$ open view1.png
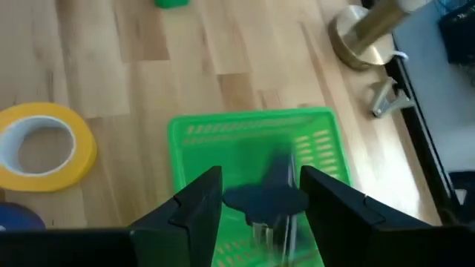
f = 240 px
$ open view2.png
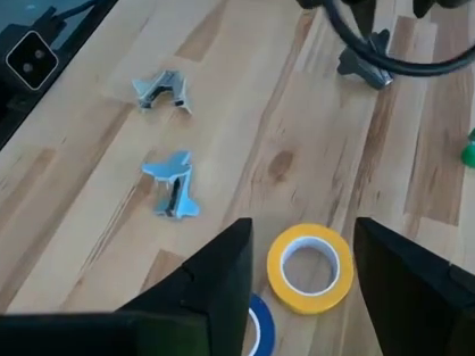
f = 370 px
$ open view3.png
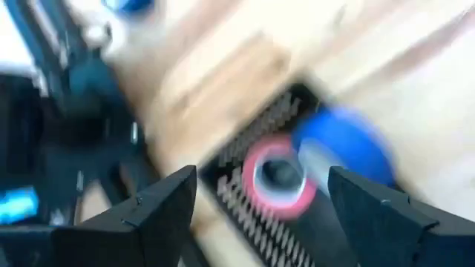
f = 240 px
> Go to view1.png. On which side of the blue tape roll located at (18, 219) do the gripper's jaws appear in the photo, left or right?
right
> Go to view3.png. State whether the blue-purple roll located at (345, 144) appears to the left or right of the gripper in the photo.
right
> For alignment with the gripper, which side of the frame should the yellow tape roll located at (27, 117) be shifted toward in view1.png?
right
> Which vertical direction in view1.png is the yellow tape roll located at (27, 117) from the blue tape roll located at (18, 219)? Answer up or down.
up
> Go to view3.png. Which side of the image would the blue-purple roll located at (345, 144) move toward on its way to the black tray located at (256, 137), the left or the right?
left
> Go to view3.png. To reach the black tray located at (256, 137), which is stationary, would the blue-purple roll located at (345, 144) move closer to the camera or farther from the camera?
farther
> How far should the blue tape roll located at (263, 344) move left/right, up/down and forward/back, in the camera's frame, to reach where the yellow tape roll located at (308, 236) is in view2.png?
33 mm right, 65 mm up, 31 mm forward
